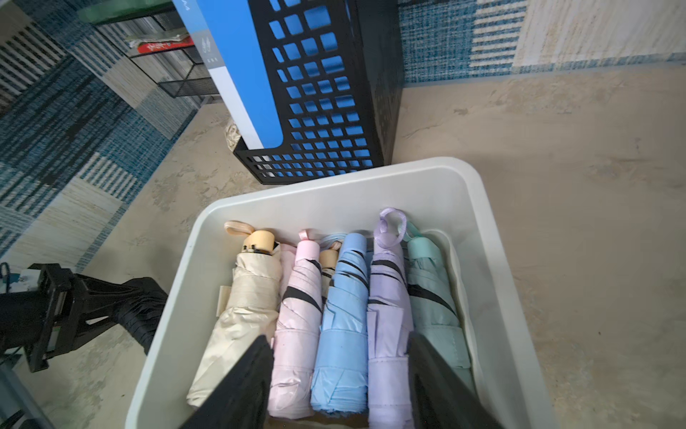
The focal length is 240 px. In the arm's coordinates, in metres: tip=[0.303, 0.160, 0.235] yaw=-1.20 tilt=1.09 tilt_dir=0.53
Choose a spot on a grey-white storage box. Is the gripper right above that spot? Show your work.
Grey-white storage box: pixel (334, 182)
Where the gripper would land: (384, 370)
Error right in the picture ≈ -0.028 m
Error up in the picture ≈ 0.144 m
Picture right, in the arm's axes = (cos(yaw), sin(yaw)) = (cos(-1.20), sin(-1.20)) = (0.362, -0.932)
Picture up, in the arm's axes = (-sin(yaw), cos(yaw)) = (0.932, 0.362)
Move = error right * picture right + error up * picture up = -0.028 * (0.362, -0.932) + 0.144 * (0.932, 0.362) = (0.124, 0.078) m
Goal = tip + move = (0.303, 0.160) + (0.124, 0.078) = (0.427, 0.238) m
Length of the move = sqrt(0.124^2 + 0.078^2) = 0.146 m
Lined up (within 0.02 m)? 0.146 >= 0.02, so no
